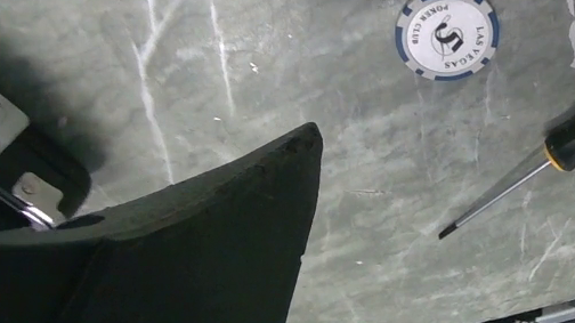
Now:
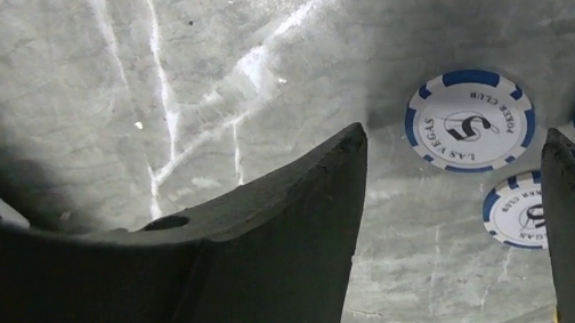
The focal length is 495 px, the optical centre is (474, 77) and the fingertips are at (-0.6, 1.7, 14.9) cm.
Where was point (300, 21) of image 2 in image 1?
out of view
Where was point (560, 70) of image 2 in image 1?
out of view
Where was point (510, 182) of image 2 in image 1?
out of view
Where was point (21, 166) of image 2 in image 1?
[12, 65]
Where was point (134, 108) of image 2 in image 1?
out of view
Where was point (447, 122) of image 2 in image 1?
out of view
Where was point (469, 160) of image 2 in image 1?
out of view
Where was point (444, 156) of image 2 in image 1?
out of view
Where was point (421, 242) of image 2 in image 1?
[403, 89]
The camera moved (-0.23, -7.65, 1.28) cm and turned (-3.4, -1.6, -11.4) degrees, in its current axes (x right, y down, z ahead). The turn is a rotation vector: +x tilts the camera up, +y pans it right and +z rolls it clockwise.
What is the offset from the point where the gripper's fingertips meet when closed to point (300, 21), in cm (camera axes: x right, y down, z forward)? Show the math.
Match in image 1: out of view, so can't triangulate
Depth ≈ 13.3 cm
Right of the camera = (x - centre x) · depth / focal length = (300 - 474) · 13.3 / 495 = -4.7 cm
Down from the camera = (y - centre y) · depth / focal length = (21 - 77) · 13.3 / 495 = -1.5 cm
From the fingertips = (right, down, depth) - fingertips = (-4.7, -1.5, 13.3) - (-0.6, 1.7, 14.9) = (-4.1, -3.2, -1.6) cm
Is that point where the fingertips would close? no
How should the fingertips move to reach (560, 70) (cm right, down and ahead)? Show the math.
Match in image 1: out of view, so can't triangulate
Depth ≈ 14.4 cm
Right of the camera = (x - centre x) · depth / focal length = (560 - 474) · 14.4 / 495 = 2.5 cm
Down from the camera = (y - centre y) · depth / focal length = (70 - 77) · 14.4 / 495 = -0.2 cm
From the fingertips = (right, down, depth) - fingertips = (2.5, -0.2, 14.4) - (-0.6, 1.7, 14.9) = (3.1, -1.9, -0.5) cm
Is that point where the fingertips would close? maybe
